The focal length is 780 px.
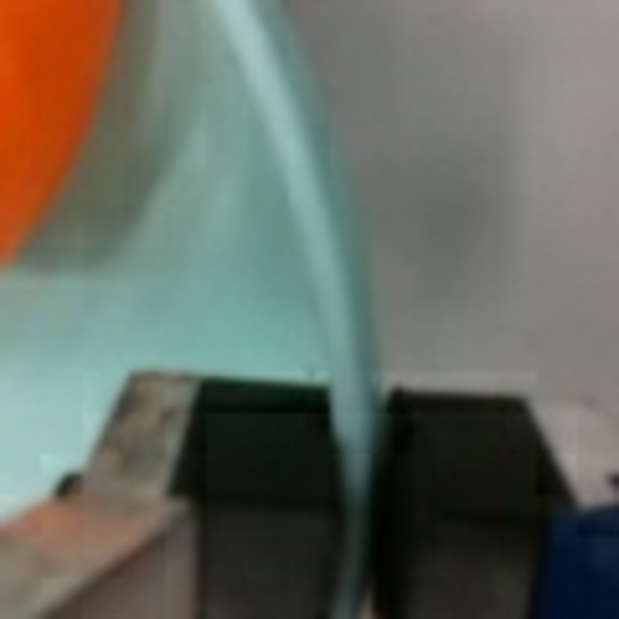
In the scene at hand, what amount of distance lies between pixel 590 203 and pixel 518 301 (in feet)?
0.091

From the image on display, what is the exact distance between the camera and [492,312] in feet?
0.625

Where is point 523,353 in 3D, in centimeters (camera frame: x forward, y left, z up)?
(19.5, -4.7, -0.5)

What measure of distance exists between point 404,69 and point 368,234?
0.037 metres

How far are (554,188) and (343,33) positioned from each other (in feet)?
0.194

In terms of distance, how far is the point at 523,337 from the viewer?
0.635 ft

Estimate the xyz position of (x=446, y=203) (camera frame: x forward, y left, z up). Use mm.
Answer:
(181, -26, 30)

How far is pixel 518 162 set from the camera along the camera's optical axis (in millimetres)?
179

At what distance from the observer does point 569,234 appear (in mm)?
185

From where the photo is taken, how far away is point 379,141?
6.87 inches

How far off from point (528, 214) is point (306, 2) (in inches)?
2.69

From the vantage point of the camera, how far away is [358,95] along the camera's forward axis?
17.1 cm

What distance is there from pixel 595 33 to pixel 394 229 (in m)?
0.059

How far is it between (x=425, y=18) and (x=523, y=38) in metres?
0.022

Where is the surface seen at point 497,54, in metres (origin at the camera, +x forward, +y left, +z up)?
(0.171, -0.035, 0.061)

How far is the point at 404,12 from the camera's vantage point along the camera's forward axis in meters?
0.168

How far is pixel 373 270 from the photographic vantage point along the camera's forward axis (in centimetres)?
18.6

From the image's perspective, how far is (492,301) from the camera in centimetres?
19.0
